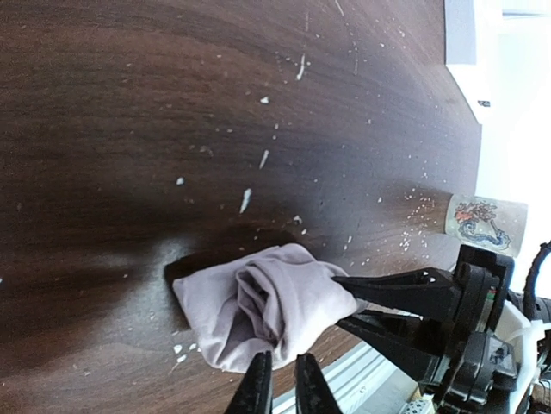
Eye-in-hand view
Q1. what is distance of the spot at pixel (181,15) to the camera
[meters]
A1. 0.095 m

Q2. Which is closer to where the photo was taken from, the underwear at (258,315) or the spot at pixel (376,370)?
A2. The underwear at (258,315)

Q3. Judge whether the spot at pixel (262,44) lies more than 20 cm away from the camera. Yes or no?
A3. No

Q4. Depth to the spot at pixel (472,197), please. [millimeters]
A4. 416 mm

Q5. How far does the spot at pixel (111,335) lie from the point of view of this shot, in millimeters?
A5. 102 mm

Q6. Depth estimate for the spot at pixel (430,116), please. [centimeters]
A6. 30.0 cm

